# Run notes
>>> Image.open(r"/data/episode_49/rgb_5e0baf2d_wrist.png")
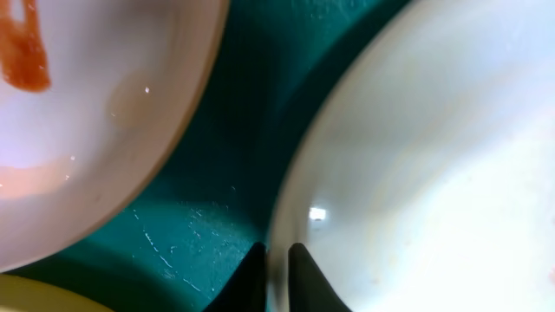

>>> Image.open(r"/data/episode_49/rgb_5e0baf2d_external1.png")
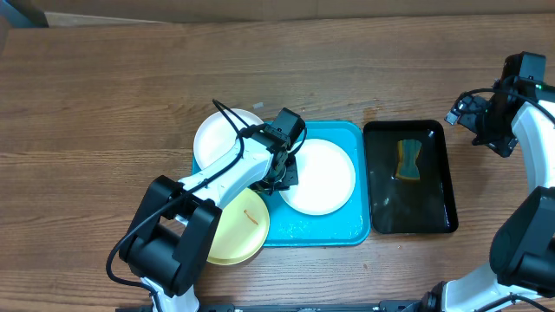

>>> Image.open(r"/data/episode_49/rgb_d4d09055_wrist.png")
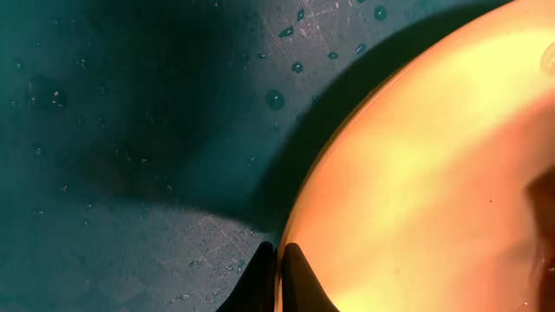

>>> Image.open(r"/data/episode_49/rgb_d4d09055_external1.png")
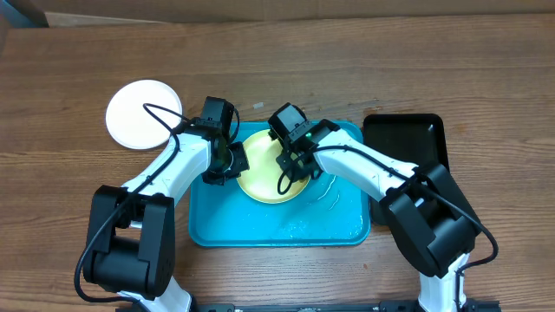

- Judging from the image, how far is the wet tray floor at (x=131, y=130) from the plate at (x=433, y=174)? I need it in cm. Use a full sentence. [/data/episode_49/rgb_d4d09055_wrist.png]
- The distance separating the wet tray floor at (x=131, y=130) and the plate at (x=433, y=174) is roughly 10.8 cm.
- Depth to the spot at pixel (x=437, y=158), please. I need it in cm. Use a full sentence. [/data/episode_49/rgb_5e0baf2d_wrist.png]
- In camera coordinates, the spot at pixel (x=437, y=158) has a depth of 9.4 cm.
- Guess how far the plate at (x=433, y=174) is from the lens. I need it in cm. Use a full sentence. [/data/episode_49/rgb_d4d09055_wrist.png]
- The plate at (x=433, y=174) has a depth from the camera of 10.8 cm.
